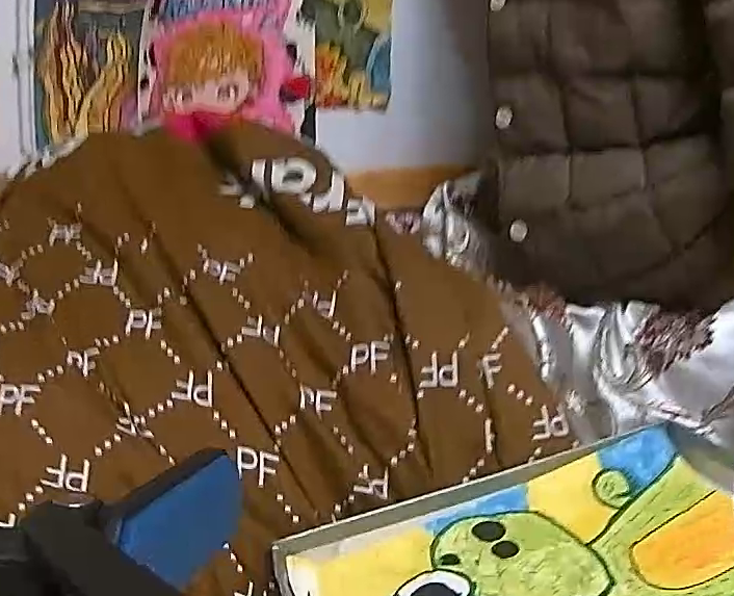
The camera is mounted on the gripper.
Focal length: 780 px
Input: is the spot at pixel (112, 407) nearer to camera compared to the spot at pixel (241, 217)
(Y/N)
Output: Y
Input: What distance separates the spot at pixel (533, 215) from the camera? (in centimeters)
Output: It's 85.7 centimeters away.
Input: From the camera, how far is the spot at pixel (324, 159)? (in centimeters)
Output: 77.5 centimeters or so.
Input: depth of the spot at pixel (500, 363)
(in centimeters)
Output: Close to 62.9 centimeters.
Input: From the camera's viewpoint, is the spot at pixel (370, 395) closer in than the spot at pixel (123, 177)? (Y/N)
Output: Y
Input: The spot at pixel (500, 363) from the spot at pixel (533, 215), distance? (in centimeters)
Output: roughly 28.2 centimeters
